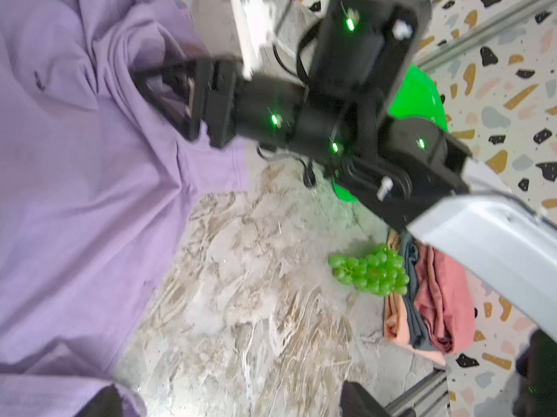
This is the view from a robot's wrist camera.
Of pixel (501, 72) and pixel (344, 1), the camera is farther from pixel (501, 72).
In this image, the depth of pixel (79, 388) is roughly 0.204 meters.
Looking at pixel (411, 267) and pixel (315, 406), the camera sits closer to pixel (315, 406).
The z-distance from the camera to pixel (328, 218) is 0.513 meters.
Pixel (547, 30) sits 0.721 meters from the camera.
